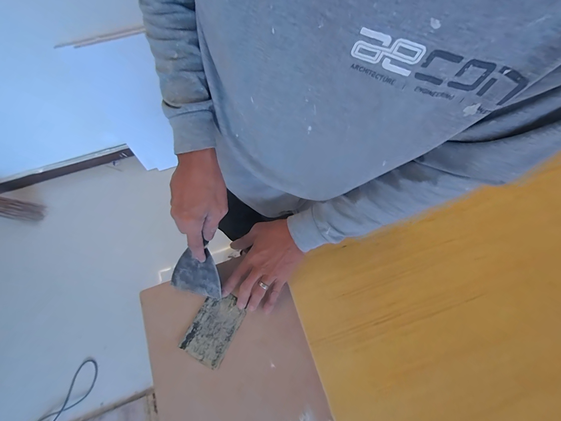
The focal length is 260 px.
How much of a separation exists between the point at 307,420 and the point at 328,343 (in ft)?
0.39

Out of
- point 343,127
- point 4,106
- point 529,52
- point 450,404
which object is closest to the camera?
point 529,52

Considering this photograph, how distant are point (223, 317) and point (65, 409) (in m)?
1.24

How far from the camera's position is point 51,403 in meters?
1.11

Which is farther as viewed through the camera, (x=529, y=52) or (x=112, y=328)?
(x=112, y=328)

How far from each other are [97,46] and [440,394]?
1.43 metres

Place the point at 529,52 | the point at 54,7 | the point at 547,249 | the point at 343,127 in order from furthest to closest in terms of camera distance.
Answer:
the point at 54,7, the point at 547,249, the point at 343,127, the point at 529,52

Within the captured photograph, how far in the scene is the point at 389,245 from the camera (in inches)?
19.26

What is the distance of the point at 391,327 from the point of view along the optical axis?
0.44 m

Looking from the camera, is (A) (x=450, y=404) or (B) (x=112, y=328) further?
(B) (x=112, y=328)

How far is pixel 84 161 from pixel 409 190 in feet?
5.64

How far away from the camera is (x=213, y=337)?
0.45 metres

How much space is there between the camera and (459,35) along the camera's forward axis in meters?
0.16

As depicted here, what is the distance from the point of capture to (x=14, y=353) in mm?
1172

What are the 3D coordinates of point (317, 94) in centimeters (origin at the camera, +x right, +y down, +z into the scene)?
(3.6, -11.0, 24.3)

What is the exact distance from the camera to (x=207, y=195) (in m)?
0.36

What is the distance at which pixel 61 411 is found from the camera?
1095 mm

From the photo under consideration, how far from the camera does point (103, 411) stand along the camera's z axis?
43.45 inches

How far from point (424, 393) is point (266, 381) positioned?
0.26 meters

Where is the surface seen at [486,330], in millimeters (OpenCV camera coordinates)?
(352, 206, 438)

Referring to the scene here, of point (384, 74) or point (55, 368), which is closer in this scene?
point (384, 74)

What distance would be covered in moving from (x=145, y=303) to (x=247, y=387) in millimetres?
232

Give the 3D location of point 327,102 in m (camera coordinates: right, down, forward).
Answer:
(0.046, -0.104, 0.247)
